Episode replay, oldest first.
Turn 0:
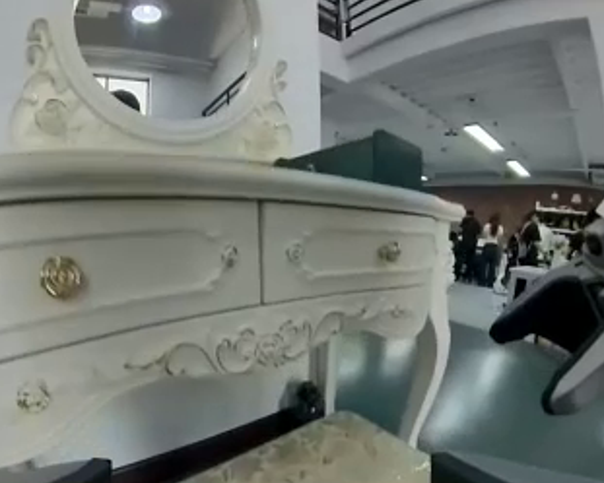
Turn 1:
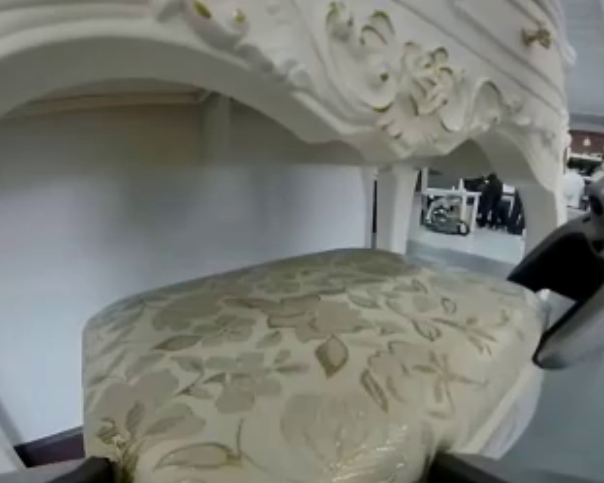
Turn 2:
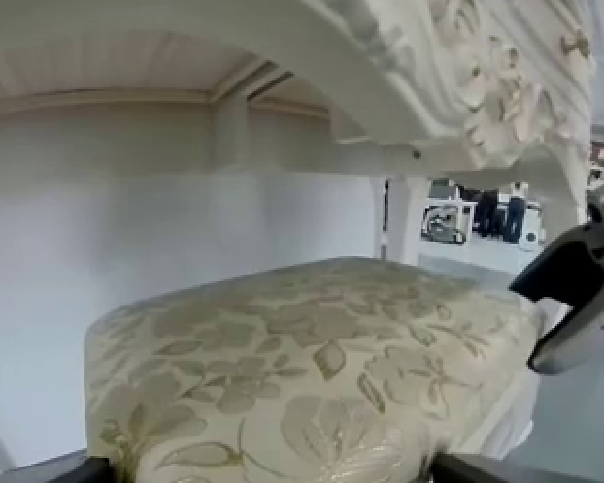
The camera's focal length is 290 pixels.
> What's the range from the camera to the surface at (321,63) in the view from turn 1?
About 0.120 m.
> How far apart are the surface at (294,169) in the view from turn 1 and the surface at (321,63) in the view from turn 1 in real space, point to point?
Estimated: 0.514 m.
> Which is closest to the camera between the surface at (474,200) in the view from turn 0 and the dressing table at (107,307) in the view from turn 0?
The dressing table at (107,307) in the view from turn 0 sits closer.
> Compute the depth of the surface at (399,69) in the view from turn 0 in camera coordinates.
It's 2.880 m away.
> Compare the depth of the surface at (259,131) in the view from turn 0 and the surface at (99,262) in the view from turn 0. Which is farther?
The farther one is the surface at (259,131) in the view from turn 0.
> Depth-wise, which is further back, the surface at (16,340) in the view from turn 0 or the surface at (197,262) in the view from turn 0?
The surface at (197,262) in the view from turn 0 is further away.
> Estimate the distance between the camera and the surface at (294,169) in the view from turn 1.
0.628 m, roughly.
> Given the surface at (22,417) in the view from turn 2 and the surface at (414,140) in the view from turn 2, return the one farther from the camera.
The surface at (22,417) in the view from turn 2 is deeper.
